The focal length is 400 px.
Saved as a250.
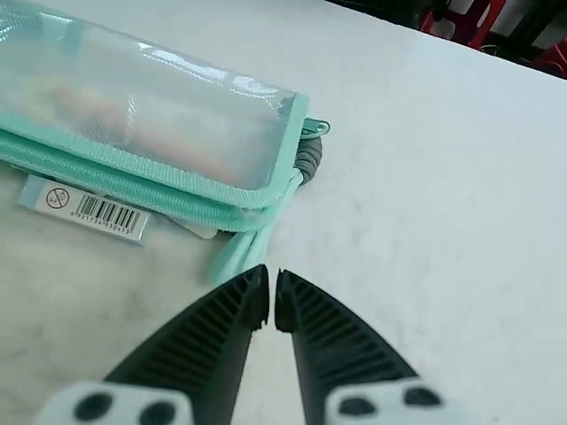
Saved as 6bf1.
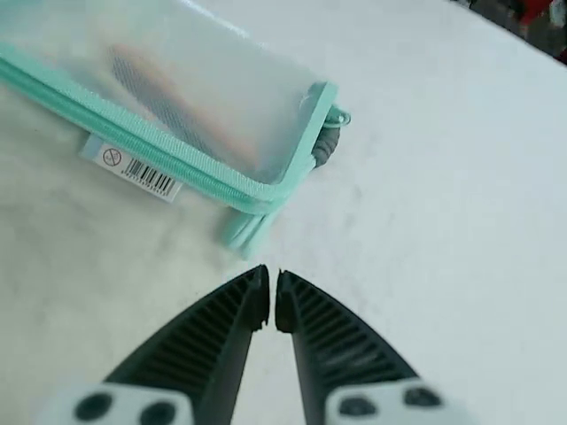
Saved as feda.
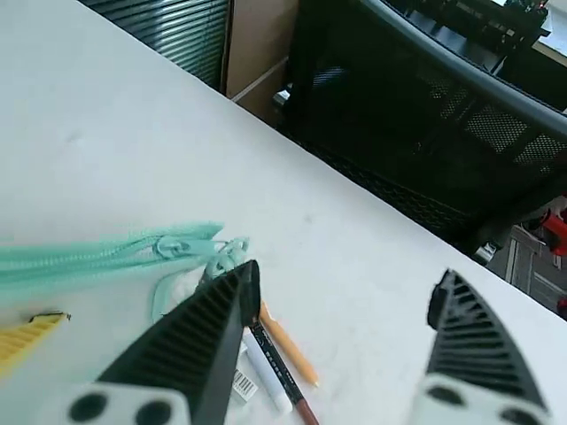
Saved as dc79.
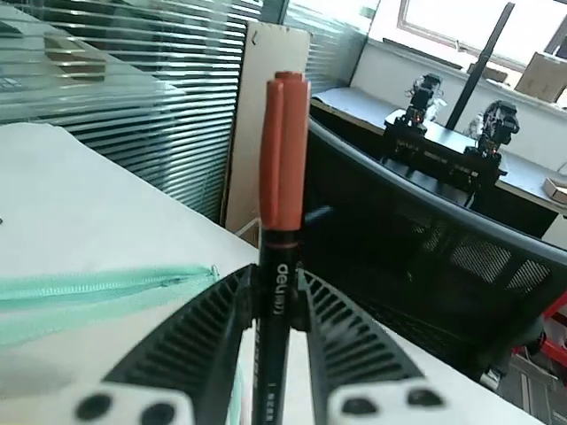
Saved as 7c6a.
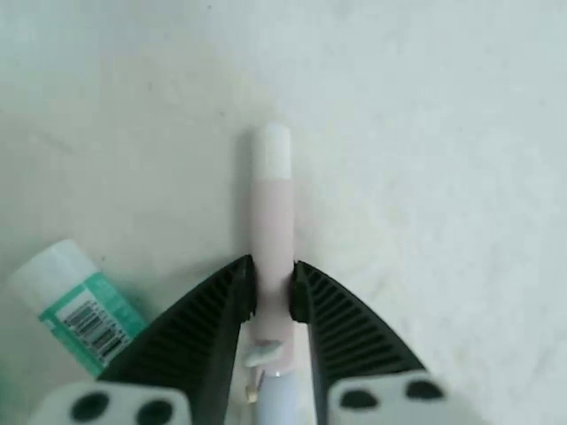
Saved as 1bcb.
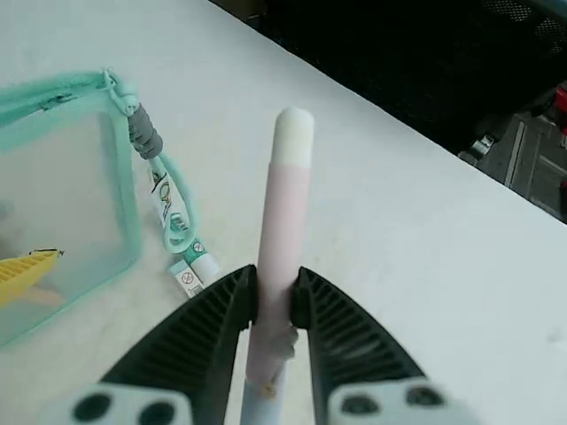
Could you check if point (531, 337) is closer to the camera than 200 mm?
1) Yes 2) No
2

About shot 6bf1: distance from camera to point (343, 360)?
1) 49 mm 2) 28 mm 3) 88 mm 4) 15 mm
3

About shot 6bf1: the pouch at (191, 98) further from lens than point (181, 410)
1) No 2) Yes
2

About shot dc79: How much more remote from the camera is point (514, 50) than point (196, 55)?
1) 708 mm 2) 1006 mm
2

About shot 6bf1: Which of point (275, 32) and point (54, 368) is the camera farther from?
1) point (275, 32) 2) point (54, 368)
1

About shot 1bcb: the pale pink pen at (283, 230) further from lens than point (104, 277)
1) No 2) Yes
1

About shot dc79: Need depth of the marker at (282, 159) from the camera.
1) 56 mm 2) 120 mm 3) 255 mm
2

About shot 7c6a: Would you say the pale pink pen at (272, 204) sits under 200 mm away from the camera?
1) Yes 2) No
1

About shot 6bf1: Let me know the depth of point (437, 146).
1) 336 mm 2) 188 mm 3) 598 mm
1

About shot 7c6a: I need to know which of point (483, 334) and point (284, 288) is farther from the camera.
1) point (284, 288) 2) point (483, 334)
2

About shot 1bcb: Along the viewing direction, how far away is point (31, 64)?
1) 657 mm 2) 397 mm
2

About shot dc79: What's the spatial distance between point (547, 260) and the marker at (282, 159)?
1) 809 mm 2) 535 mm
2

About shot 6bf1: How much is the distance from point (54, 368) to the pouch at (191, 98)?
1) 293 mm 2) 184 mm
2

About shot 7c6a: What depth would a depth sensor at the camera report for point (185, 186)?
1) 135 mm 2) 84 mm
1

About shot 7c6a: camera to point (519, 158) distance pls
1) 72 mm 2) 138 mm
2

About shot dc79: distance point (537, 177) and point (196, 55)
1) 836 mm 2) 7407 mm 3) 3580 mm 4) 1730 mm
4

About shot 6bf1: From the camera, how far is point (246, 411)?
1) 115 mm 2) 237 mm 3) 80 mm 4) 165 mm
2

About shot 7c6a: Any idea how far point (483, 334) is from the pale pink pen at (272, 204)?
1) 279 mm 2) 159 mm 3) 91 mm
3

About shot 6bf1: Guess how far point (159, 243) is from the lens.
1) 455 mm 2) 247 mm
2

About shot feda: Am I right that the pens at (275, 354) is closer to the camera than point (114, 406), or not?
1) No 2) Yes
1

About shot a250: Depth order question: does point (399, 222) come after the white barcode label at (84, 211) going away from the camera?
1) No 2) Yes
2

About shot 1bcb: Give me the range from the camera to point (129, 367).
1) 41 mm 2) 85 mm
2

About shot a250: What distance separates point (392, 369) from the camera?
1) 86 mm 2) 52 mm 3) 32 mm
1

